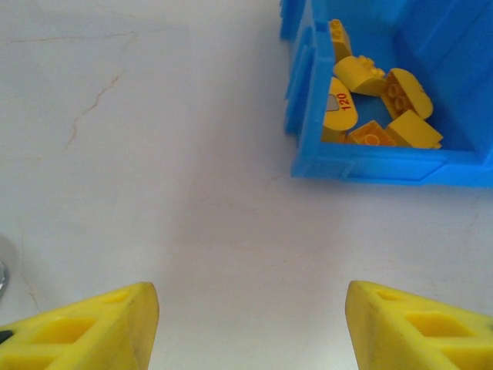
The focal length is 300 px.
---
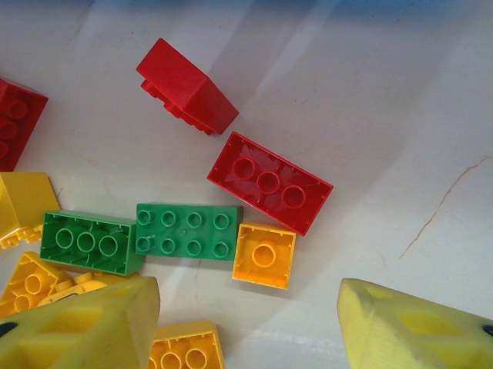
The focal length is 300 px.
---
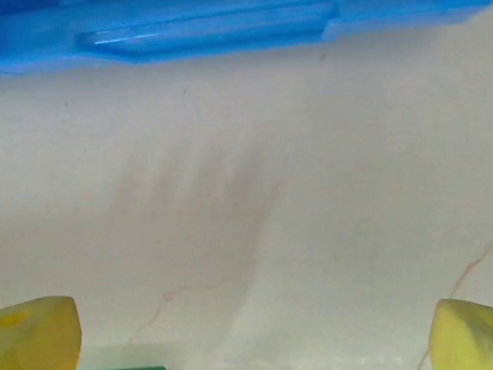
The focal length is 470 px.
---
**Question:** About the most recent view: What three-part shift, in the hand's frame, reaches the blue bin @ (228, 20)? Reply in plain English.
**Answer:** Travel 0.8cm left, 4.6cm up and 6.3cm forward.

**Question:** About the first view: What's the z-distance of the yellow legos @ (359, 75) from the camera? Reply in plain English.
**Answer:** That's 28.9cm.

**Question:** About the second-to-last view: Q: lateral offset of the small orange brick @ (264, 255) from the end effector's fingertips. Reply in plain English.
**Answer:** 0.9cm right, roughly.

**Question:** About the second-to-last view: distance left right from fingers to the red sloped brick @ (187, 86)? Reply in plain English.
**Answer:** Just about 2.8cm left.

